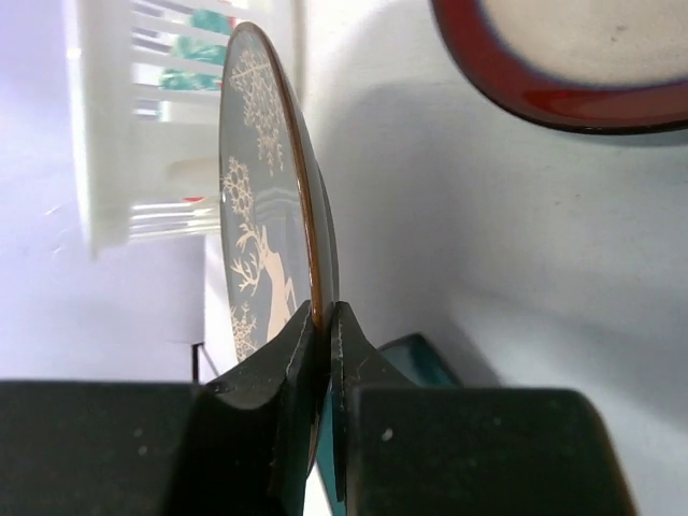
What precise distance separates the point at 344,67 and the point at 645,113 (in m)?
0.211

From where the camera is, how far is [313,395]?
114 mm

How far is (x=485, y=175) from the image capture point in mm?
194

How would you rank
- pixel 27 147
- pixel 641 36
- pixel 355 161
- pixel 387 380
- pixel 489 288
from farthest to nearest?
pixel 27 147
pixel 355 161
pixel 489 288
pixel 641 36
pixel 387 380

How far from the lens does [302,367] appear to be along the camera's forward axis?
3.78 inches

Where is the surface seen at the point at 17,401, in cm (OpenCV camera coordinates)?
(-2.6, 1.1, 3.3)

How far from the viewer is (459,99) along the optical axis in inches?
8.03

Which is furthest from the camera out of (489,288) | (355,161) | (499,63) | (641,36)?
(355,161)

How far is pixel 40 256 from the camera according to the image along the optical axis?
0.609m

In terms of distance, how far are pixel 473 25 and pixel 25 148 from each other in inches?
24.66

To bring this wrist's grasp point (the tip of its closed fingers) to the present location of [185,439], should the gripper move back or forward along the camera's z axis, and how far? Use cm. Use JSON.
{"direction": "back", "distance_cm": 11.2}

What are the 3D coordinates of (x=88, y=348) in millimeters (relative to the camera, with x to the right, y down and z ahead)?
(-415, 137, 677)

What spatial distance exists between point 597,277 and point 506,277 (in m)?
0.040

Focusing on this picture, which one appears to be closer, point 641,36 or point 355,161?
point 641,36

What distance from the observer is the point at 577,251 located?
0.520ft

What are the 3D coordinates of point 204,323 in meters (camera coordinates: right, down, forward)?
(-0.241, 0.101, 0.728)

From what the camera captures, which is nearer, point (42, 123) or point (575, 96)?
point (575, 96)

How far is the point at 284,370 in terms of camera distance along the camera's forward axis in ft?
0.285

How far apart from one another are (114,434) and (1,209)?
71.0 centimetres

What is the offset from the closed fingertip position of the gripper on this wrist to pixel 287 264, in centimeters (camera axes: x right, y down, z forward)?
(-2.1, -1.6, 5.4)

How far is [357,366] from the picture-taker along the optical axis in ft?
0.291

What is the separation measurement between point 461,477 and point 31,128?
2.348 ft

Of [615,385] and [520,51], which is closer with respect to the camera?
[615,385]

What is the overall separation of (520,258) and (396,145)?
10.6 cm

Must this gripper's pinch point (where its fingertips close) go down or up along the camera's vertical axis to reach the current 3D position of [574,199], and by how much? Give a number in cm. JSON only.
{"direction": "up", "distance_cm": 4.1}

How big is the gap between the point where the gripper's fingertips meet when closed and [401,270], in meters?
0.111

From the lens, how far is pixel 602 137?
0.149 meters
